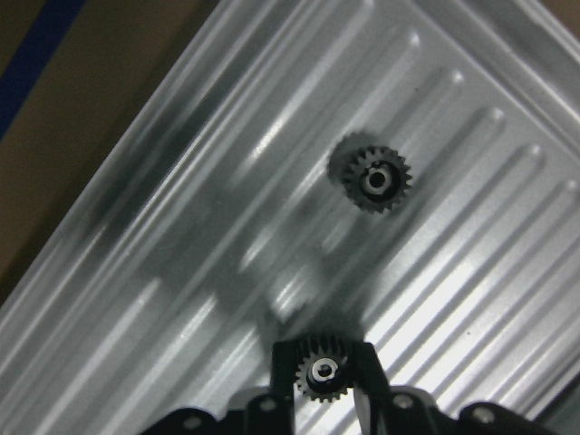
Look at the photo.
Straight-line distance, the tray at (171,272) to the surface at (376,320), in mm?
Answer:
75
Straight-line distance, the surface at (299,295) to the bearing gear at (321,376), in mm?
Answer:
28
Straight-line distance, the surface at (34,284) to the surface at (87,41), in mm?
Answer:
82
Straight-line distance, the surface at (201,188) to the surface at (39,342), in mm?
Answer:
80
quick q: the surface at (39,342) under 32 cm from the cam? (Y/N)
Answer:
Y
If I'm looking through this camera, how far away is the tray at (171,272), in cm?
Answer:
14.5
